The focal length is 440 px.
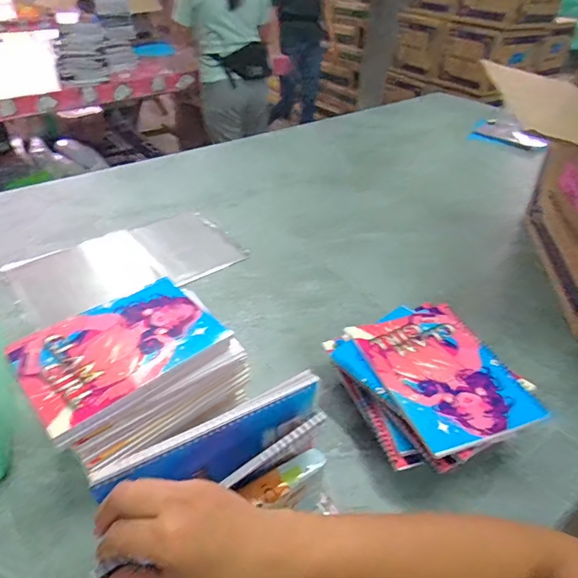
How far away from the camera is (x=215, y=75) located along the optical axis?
7.063 ft

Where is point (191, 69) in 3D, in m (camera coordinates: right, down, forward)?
(-0.563, -1.271, 2.561)

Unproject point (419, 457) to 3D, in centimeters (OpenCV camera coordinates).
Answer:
(14.3, 18.4, 48.3)

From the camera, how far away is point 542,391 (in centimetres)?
62.6

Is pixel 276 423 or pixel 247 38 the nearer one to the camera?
pixel 276 423

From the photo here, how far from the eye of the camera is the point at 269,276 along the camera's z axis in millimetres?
832

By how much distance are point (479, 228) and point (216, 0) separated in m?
1.57

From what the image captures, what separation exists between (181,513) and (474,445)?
1.050ft

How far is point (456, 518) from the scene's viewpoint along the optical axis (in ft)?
1.08

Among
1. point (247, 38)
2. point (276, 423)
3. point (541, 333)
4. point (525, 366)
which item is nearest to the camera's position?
point (276, 423)

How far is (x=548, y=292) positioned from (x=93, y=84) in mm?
2051

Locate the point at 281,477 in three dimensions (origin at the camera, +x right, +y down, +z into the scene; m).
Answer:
(-0.007, 0.168, 0.394)

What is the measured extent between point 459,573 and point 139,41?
2.62 metres

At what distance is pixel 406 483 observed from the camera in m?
0.53

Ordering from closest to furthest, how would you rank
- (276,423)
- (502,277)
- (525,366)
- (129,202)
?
(276,423)
(525,366)
(502,277)
(129,202)

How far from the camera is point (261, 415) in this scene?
0.41 m

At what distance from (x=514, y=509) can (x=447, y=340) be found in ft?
0.68

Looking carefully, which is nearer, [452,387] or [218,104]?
[452,387]

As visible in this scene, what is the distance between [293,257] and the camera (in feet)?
2.85

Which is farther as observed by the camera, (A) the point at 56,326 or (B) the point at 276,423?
(A) the point at 56,326

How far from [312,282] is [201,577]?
590 millimetres

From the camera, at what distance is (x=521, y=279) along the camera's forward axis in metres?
0.83

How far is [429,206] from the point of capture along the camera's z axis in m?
1.25
